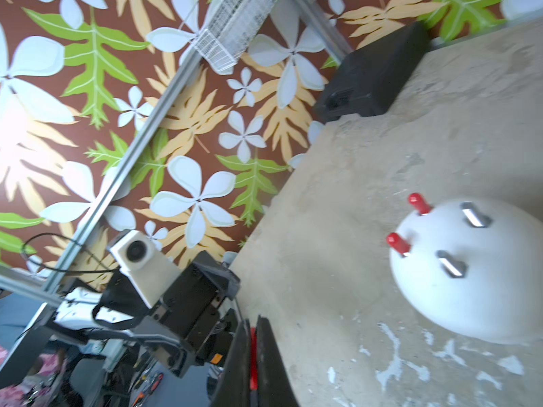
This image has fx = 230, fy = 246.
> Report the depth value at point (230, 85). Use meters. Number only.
0.644
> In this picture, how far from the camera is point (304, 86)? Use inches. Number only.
28.6
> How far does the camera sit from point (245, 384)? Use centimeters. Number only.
6.4
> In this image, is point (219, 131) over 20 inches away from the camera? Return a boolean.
true
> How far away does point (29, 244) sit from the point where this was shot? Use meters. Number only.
0.547
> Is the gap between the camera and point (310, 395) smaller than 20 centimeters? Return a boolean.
false
